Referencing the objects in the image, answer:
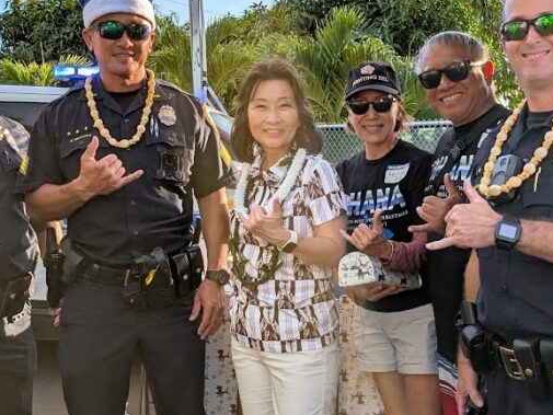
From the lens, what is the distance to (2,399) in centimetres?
286

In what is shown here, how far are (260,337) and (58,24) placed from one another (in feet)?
62.5

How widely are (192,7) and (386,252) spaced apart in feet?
12.9

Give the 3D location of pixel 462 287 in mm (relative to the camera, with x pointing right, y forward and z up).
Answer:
(660, 2417, -283)

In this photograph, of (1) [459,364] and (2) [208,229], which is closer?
(1) [459,364]

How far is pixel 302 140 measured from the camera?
2.61 m

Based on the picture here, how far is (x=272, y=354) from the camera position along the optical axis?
96.3 inches

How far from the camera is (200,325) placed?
8.79 ft

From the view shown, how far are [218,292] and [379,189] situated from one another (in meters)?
0.74

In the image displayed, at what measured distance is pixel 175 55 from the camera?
13.0m

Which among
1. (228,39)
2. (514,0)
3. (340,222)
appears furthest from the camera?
(228,39)

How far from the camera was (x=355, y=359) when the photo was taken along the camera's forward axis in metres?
2.83

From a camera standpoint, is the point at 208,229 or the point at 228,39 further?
the point at 228,39

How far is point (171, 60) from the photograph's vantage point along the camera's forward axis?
1304cm

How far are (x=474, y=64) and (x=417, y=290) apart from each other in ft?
2.97

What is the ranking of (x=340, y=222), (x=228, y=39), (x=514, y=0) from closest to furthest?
(x=514, y=0) → (x=340, y=222) → (x=228, y=39)

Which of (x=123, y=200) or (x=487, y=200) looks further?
(x=123, y=200)

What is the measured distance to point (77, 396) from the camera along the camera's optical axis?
259 cm

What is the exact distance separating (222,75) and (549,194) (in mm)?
10716

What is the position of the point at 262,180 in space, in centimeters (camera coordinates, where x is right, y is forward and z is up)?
(-5, 260, 10)

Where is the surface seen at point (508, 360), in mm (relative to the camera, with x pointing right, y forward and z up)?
(620, 1813, -409)

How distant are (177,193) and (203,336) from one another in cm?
56

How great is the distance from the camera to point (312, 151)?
2.61 m
